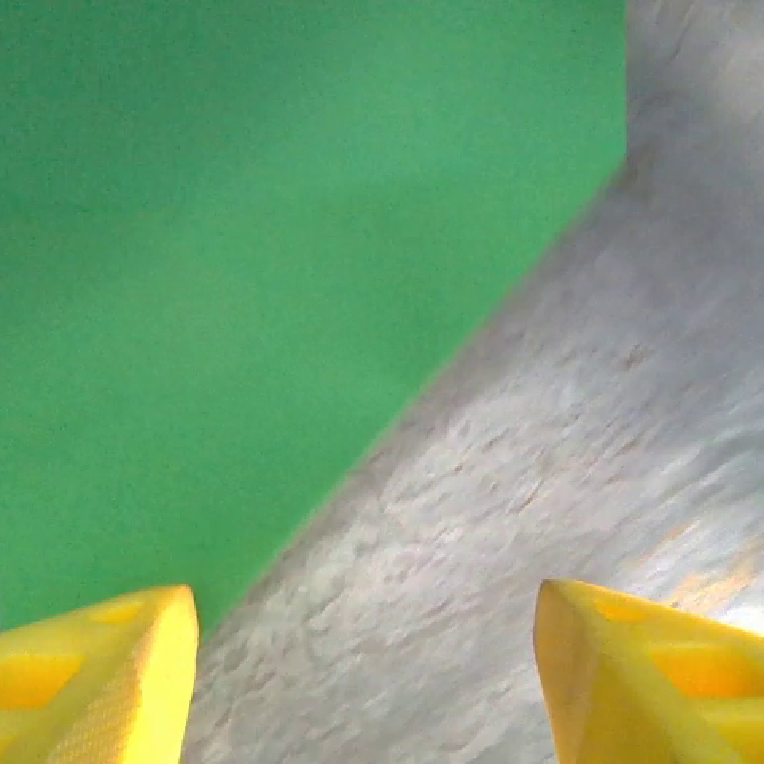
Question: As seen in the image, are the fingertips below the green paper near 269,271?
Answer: Yes.

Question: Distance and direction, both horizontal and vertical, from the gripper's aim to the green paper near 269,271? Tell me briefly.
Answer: Approximately 1.8 cm to the left and 4.0 cm up.

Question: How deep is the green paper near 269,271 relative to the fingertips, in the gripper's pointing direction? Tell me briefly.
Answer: 4.4 cm forward.

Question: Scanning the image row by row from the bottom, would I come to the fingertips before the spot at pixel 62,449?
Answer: Yes.

